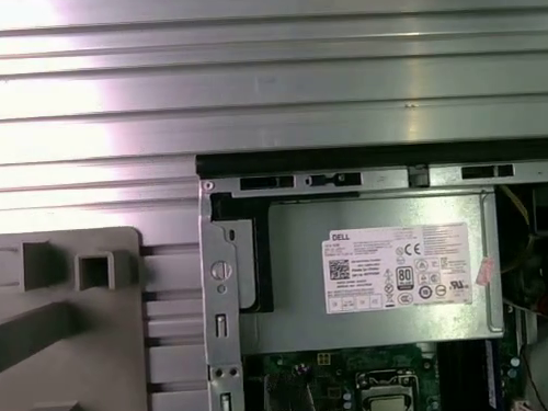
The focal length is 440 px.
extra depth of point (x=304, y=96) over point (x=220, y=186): 0.174 m.
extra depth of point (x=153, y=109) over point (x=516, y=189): 0.146 m.
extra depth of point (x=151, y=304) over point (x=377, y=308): 0.145 m.
